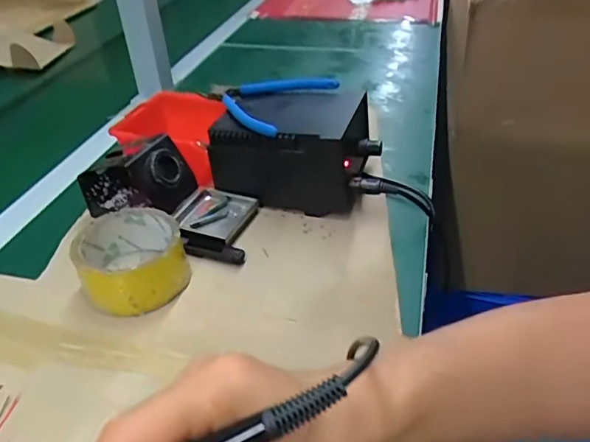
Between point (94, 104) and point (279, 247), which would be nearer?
point (279, 247)

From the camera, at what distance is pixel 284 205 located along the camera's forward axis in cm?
51.7

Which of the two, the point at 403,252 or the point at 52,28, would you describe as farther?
the point at 52,28

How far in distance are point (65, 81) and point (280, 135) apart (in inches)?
35.73

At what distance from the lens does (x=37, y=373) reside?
37.2 centimetres

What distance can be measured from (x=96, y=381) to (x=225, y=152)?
0.231 m

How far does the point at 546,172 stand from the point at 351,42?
0.446 meters

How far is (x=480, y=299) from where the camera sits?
1060 millimetres

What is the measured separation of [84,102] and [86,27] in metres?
0.169

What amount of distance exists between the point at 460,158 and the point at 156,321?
0.712 metres

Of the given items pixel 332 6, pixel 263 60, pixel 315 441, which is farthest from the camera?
pixel 332 6

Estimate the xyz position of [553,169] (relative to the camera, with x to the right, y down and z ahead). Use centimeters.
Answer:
(48.7, -9.7, 98.1)

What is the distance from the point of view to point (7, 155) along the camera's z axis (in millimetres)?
1089

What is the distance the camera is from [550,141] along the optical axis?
2.945 feet

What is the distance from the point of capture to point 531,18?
2.192 feet

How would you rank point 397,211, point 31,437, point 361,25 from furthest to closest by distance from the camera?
point 361,25, point 397,211, point 31,437

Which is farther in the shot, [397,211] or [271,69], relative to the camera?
[271,69]

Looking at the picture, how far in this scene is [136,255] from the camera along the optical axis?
471mm

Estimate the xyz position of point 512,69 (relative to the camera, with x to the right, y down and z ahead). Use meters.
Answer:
(0.314, -0.218, 0.750)

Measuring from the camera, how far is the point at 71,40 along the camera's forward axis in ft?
3.219

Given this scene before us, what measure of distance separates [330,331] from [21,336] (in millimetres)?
239

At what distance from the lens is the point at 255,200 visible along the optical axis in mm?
512

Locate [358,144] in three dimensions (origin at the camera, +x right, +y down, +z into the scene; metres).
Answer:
(0.062, -0.076, 0.516)
